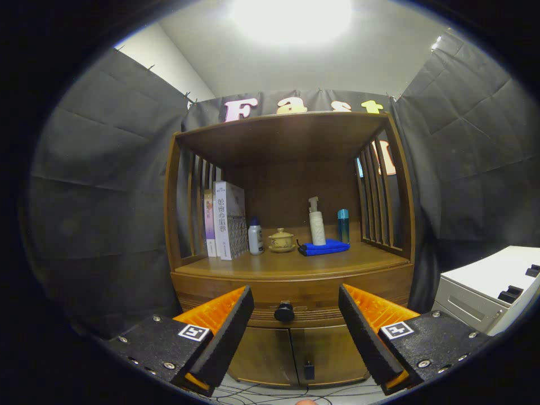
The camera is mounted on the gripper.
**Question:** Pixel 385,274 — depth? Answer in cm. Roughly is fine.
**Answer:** 27cm.

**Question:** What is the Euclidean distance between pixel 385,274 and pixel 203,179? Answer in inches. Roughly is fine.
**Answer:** 23in.

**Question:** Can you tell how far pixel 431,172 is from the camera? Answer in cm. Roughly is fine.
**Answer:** 80cm.

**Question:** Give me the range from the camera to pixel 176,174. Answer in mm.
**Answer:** 412mm.

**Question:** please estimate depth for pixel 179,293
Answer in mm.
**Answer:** 339mm.

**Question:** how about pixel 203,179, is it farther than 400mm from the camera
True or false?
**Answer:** True.

